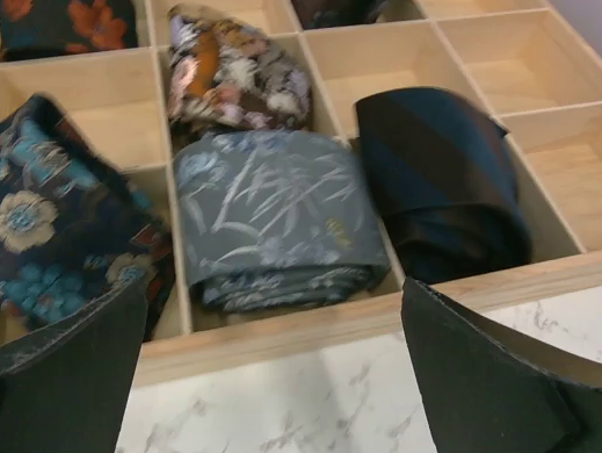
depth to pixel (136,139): 334 millimetres.
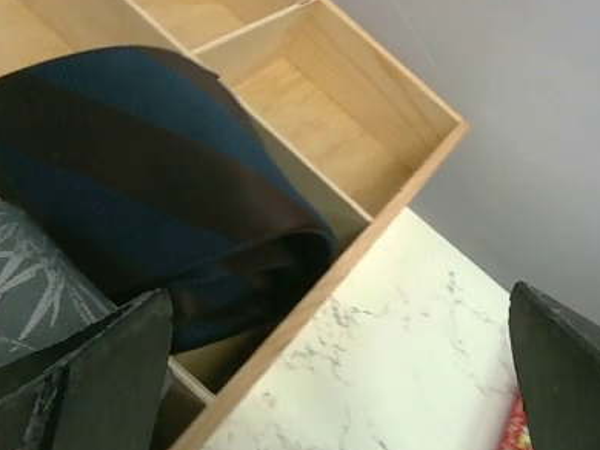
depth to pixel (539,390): 122 millimetres.
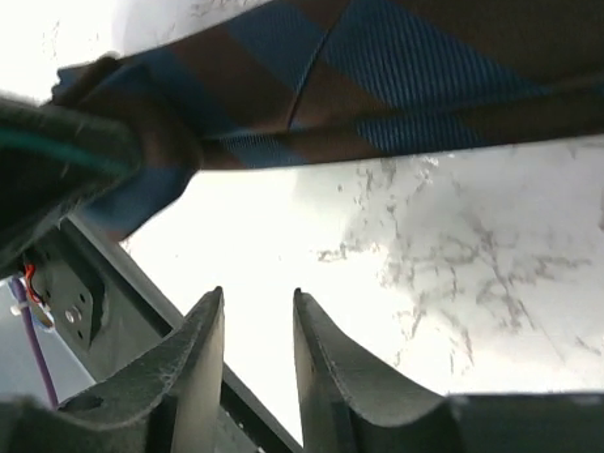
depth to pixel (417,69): 116 millimetres.
